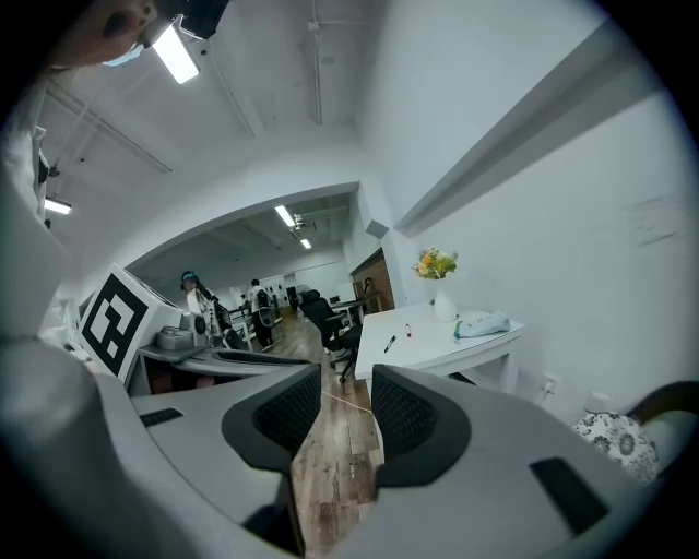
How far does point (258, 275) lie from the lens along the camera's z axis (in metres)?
4.805

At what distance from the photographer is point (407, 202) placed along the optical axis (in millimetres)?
1195

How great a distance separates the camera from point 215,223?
170.7cm

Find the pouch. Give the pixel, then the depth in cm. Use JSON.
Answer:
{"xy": [482, 324], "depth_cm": 43.1}

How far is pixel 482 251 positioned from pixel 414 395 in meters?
1.047

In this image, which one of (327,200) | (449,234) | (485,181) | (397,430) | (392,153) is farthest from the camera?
(327,200)

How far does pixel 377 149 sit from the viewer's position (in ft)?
4.553

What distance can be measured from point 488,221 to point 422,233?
2.386 ft

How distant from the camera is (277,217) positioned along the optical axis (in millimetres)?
3872

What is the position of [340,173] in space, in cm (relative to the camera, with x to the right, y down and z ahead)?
(-6.1, -129.7, 171.8)

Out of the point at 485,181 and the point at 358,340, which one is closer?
the point at 485,181

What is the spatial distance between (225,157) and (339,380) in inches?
130.09

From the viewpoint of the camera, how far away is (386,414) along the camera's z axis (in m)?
0.082

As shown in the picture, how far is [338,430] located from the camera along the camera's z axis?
0.992 m

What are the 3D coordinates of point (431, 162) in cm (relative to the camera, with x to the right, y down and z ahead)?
(50.4, -70.8, 76.5)

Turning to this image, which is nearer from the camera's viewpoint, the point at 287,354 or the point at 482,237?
the point at 482,237

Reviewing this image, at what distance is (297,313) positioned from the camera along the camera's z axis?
4.867 meters

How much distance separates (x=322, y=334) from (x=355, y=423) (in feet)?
3.216
